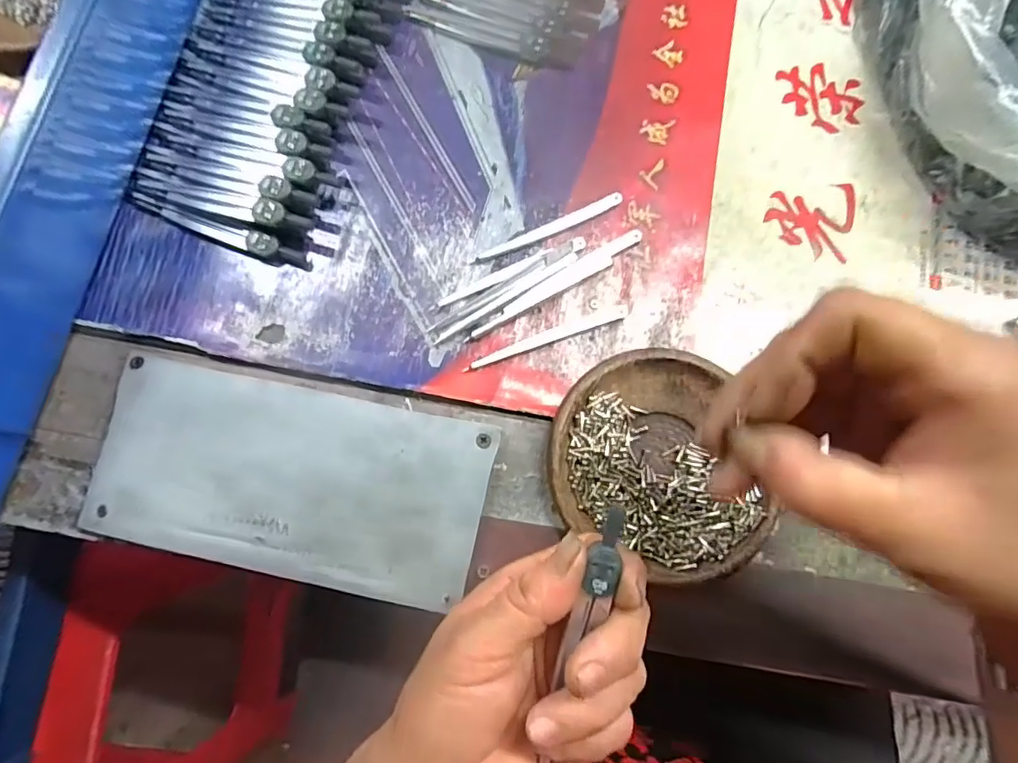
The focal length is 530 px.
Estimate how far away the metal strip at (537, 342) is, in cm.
29.5
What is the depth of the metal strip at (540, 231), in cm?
30.8
